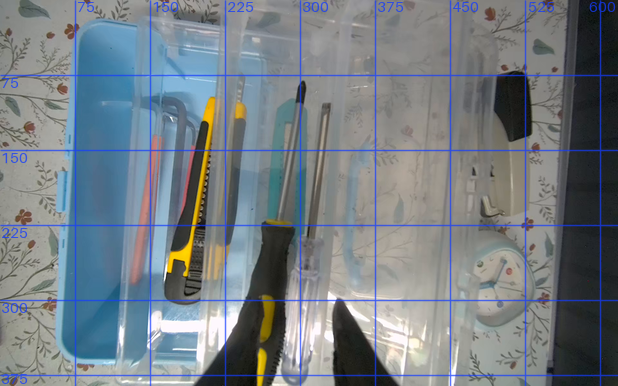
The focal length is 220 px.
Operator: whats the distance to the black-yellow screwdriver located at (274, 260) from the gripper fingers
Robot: ~27 millimeters
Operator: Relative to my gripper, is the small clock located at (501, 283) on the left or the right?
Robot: right
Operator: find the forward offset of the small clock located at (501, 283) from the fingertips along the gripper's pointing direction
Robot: ~114 millimeters
